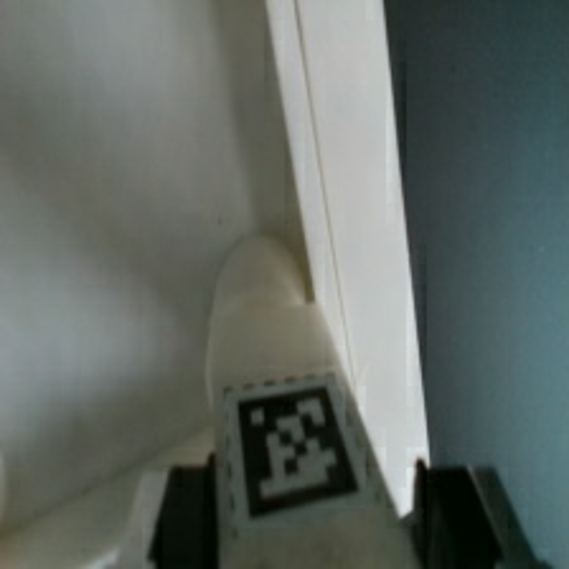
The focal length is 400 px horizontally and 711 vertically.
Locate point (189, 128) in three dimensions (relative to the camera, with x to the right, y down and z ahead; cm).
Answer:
(-3.2, -2.8, 12.9)

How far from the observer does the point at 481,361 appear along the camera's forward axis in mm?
163

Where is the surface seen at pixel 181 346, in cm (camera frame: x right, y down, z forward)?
(-3.9, 1.4, 14.5)

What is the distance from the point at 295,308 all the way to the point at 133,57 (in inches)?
2.60

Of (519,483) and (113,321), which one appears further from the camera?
(519,483)

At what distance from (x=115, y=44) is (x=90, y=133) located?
1.8 cm

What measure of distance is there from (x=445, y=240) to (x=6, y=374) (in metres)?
0.16

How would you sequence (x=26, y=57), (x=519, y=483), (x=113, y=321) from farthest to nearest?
(x=519, y=483) → (x=113, y=321) → (x=26, y=57)

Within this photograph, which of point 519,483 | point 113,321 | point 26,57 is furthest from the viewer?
point 519,483

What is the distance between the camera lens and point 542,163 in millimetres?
146

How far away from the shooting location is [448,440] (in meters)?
0.17

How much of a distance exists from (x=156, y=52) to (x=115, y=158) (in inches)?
0.93

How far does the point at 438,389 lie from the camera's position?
0.16m

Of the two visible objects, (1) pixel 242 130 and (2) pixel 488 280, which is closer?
(1) pixel 242 130

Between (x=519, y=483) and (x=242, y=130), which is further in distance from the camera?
(x=519, y=483)

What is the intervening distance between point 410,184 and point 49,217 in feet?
0.40

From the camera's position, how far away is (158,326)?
0.468 ft

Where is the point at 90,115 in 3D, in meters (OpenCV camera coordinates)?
(-0.062, -0.029, 0.126)

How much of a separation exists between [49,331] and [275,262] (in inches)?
3.15

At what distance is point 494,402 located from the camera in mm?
168

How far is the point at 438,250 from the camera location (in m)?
0.15

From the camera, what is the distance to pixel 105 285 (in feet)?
0.45

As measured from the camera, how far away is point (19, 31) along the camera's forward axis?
0.12 metres
